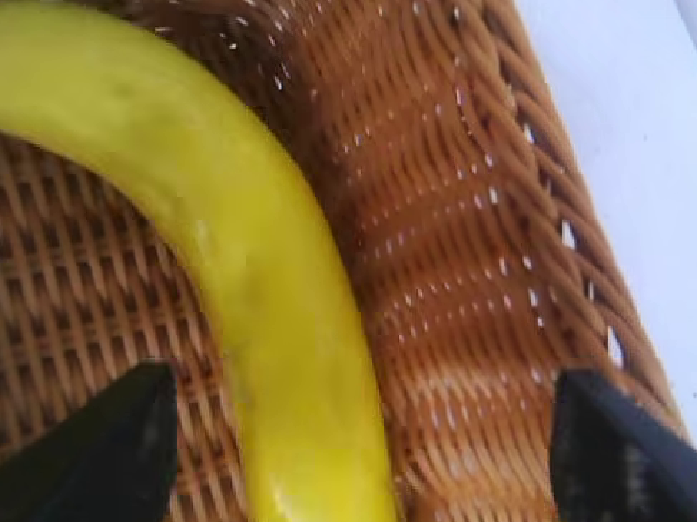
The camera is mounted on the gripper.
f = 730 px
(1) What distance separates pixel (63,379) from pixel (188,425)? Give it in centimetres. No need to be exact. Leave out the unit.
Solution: 4
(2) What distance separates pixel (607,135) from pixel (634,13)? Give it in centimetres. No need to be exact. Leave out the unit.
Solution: 5
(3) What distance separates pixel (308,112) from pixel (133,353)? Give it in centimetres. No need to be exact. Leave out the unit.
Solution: 9
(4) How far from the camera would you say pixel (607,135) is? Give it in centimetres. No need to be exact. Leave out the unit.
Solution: 24
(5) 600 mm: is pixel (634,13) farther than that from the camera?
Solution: No.
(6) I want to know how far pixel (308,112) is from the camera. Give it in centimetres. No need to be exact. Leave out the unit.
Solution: 22
